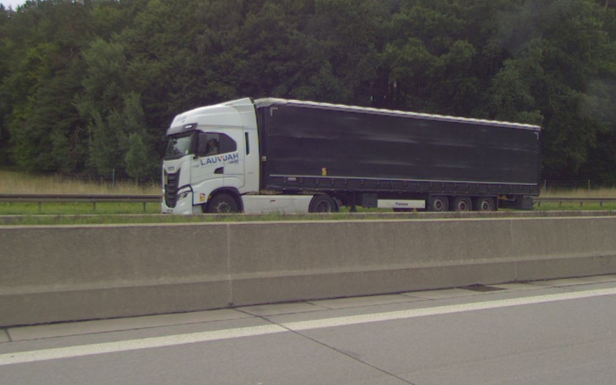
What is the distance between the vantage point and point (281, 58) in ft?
258

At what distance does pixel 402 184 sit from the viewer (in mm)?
23675

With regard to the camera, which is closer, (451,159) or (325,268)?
(325,268)

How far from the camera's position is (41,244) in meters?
6.38

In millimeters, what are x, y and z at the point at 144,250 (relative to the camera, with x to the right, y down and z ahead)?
(-1871, 641, 6959)

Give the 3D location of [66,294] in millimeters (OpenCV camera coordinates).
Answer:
(-2582, 1043, 6475)

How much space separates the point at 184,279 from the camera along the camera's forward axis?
23.4 feet

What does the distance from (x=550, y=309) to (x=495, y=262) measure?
2496mm

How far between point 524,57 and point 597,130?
66.4ft

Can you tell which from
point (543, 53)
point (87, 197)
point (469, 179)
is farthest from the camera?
point (543, 53)

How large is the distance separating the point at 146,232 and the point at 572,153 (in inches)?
2761

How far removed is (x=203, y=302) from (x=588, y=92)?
220 feet

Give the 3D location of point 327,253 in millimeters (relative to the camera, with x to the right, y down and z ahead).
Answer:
(252, 781, 8226)

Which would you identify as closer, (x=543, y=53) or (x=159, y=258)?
(x=159, y=258)

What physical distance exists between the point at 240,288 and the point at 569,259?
6339mm

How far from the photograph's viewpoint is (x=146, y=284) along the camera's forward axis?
687cm

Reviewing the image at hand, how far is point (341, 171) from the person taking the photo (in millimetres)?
21915

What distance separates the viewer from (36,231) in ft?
20.8

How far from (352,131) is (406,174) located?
9.86 ft

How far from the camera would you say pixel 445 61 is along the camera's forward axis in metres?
68.5

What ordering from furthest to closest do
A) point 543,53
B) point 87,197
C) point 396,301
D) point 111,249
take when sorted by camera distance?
1. point 543,53
2. point 87,197
3. point 396,301
4. point 111,249

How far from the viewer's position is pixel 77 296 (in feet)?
21.4

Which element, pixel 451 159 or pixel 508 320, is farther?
pixel 451 159
